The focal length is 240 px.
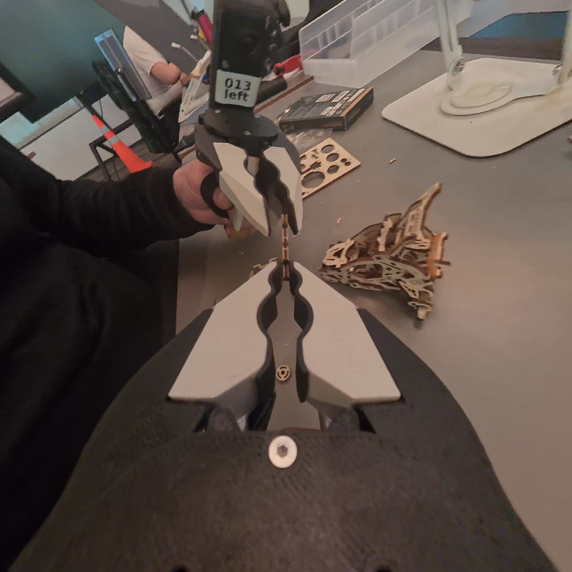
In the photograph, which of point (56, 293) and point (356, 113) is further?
point (356, 113)

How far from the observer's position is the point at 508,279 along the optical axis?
0.598 feet

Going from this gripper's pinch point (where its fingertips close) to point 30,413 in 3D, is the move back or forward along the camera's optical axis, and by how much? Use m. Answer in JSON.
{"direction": "forward", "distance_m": 0.018}

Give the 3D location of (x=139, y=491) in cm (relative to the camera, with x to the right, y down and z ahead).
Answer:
(-2.7, 3.7, 4.4)

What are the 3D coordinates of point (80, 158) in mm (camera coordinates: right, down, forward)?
(-3147, -1957, 3671)

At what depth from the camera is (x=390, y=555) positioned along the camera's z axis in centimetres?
3.8

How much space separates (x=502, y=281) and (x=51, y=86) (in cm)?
427.4

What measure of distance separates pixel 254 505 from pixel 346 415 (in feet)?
0.090

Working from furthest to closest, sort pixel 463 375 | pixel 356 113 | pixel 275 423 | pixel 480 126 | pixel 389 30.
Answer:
pixel 389 30 > pixel 356 113 > pixel 480 126 > pixel 275 423 > pixel 463 375

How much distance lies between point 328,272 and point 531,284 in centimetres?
14.8

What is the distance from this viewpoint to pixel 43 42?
241.1cm

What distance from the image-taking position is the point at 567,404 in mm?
134

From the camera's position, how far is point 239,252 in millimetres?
330

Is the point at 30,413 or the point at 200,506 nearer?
the point at 200,506

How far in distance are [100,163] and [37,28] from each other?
3.930ft

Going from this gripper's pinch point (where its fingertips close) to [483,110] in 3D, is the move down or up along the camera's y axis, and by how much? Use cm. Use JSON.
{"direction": "up", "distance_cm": 19.9}

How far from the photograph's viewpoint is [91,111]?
283.0cm

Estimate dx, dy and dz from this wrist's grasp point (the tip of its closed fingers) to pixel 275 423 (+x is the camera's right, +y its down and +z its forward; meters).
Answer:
(-0.009, 0.122, 0.034)

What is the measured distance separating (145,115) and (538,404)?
2.272 m

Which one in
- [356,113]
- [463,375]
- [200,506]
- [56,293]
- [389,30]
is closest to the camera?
[200,506]

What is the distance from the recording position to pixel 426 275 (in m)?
0.173

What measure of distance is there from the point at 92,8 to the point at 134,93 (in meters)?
1.967

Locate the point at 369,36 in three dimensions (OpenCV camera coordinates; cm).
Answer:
(15.0, -44.8, 43.2)

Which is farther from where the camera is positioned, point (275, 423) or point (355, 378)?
point (275, 423)

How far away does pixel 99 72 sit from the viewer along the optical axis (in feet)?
5.496

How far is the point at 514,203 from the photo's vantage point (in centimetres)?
21.6

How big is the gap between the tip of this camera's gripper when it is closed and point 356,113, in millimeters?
400
